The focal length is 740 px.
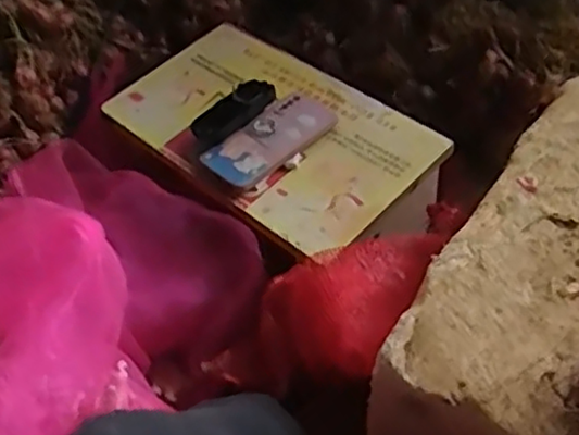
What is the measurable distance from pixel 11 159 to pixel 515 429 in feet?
2.36

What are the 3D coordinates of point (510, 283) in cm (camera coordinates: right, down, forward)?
(17.6, 5.2, 59.3)

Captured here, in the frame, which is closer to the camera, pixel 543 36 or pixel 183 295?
pixel 183 295

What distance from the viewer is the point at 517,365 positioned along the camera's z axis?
1.802 feet

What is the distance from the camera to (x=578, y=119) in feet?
2.29

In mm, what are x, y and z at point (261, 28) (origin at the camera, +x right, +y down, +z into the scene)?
(-46, -307, 1205)

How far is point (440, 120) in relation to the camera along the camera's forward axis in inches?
42.47

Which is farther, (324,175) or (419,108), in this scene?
(419,108)

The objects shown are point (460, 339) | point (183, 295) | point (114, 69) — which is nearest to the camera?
point (460, 339)

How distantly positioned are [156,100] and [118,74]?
90mm

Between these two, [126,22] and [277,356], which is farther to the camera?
[126,22]

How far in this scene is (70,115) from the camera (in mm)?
1026

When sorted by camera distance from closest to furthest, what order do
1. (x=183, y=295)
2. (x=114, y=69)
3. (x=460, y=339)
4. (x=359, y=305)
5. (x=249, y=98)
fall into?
(x=460, y=339)
(x=359, y=305)
(x=183, y=295)
(x=249, y=98)
(x=114, y=69)

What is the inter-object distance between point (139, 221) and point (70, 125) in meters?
0.27

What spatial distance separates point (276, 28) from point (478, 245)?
675 millimetres

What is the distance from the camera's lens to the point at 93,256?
0.39 metres

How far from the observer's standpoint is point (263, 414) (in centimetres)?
58.7

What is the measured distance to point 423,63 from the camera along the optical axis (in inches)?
42.14

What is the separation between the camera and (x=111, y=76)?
1.00 meters

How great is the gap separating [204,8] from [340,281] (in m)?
0.58

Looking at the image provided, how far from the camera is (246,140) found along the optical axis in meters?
0.87

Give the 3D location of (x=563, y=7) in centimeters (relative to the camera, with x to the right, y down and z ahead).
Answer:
(39.7, -30.5, 108.5)

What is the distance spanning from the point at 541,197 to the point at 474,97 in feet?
1.47
